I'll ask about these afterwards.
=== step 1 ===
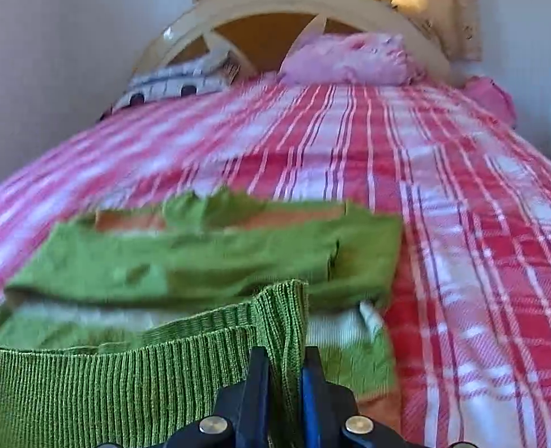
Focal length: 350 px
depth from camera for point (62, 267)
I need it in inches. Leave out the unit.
13.3
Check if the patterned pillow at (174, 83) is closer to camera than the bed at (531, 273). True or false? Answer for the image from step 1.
False.
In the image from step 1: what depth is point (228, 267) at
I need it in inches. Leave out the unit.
11.7
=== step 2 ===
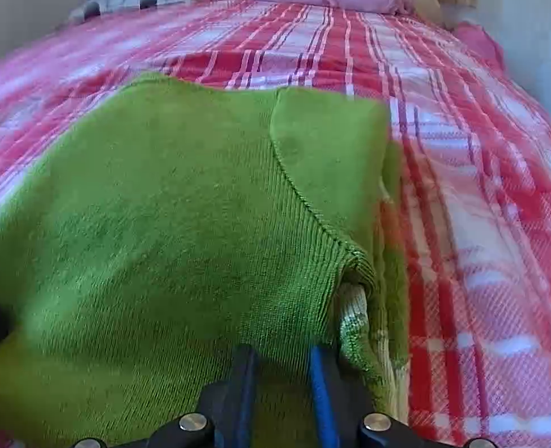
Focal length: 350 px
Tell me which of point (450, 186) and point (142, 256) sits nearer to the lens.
point (142, 256)
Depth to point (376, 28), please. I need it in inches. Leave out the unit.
28.0
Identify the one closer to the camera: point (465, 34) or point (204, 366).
point (204, 366)
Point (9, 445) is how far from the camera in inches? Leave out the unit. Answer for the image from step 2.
3.3
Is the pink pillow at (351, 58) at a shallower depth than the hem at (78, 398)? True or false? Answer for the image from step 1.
False.
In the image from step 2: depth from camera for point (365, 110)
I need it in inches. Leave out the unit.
8.1
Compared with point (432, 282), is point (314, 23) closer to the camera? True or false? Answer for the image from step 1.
False.
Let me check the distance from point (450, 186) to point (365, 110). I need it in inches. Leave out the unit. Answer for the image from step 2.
3.0
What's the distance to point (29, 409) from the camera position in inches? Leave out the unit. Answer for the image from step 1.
4.7
